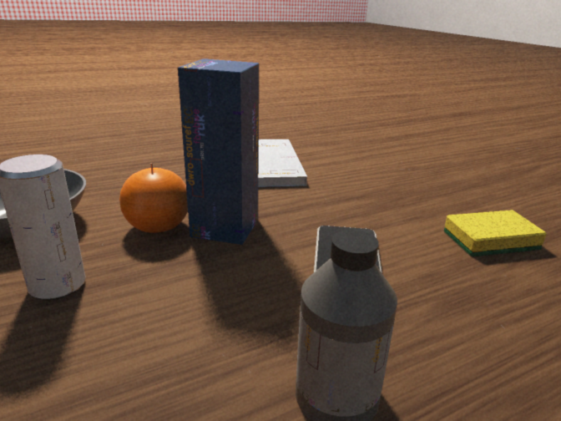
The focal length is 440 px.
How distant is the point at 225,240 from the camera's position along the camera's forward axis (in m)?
0.547

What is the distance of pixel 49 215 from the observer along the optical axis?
1.326 feet

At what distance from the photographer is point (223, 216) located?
532 millimetres

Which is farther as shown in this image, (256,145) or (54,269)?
(256,145)

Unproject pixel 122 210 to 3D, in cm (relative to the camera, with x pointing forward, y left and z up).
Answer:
(53.9, 19.0, 0.1)

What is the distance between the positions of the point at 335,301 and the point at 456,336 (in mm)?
191

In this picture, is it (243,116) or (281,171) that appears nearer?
(243,116)

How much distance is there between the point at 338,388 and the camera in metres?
0.300

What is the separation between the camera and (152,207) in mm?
521

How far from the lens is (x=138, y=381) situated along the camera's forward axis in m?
0.355

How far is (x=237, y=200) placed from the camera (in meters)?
0.518

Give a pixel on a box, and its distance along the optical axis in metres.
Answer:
[220,147], 0.494 metres

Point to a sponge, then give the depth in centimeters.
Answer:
(493, 233), 53.6 centimeters

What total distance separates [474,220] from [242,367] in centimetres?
36.4

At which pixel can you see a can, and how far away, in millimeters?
(42,225), 403 millimeters

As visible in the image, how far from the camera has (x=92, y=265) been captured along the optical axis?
498mm

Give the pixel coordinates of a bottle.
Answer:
(345, 332)

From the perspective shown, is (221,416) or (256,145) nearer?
(221,416)

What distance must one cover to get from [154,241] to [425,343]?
0.331 meters

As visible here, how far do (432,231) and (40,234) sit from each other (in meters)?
0.455

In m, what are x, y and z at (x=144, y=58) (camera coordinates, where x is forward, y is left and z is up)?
(1.841, 0.560, 0.622)
